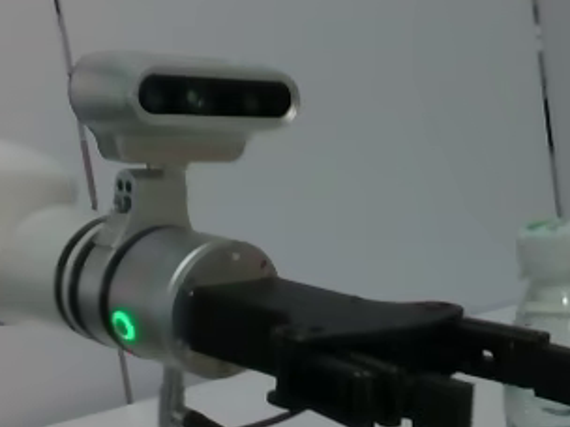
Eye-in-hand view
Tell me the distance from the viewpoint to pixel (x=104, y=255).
about 0.512 meters
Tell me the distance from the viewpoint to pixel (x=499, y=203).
about 1.019 meters
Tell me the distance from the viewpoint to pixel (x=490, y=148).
about 1.008 meters
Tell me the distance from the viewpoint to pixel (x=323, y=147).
about 0.972 meters
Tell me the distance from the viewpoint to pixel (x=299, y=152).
about 0.968 meters
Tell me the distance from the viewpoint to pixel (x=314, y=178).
about 0.974 meters
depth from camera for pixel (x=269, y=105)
about 0.512 meters
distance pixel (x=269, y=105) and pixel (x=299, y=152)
about 0.457 meters
